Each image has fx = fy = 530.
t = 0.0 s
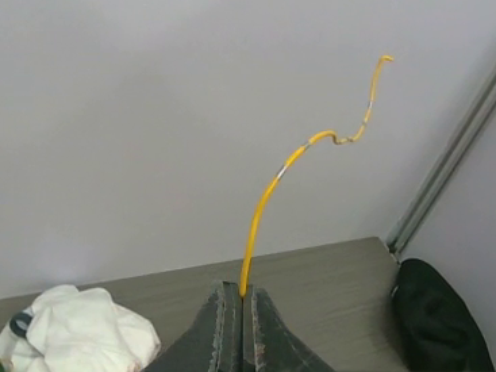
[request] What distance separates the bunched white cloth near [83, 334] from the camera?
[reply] 66.4 centimeters.
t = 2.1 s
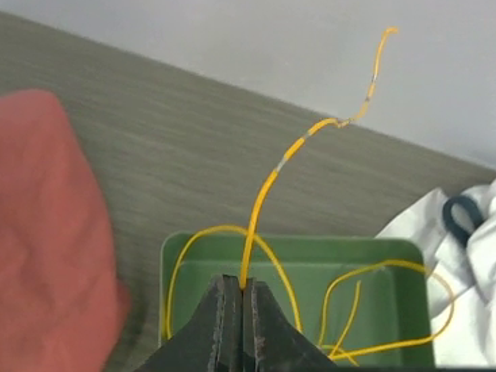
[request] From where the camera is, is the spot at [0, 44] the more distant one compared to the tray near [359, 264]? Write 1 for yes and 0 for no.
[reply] 1
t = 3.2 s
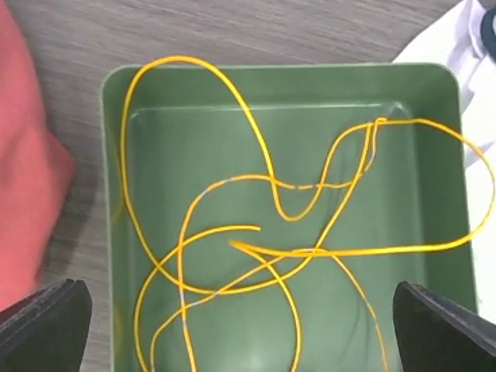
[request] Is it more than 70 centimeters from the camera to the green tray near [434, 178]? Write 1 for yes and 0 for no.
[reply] 0
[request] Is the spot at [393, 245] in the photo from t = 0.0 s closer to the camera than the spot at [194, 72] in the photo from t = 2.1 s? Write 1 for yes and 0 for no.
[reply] 0
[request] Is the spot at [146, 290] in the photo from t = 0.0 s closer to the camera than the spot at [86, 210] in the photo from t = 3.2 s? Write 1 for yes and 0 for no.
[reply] 0
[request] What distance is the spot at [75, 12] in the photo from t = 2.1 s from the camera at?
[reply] 46.6 centimeters.
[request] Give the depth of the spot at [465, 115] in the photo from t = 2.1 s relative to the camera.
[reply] 42.8 centimeters.
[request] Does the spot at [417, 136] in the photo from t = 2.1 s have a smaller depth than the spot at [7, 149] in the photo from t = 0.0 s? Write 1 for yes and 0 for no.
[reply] 1
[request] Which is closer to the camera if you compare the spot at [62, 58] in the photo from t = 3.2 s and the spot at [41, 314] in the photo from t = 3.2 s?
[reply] The spot at [41, 314] in the photo from t = 3.2 s.
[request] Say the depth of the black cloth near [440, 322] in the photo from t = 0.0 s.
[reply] 82.0 centimeters.
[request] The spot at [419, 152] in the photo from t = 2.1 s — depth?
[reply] 47.5 centimeters.
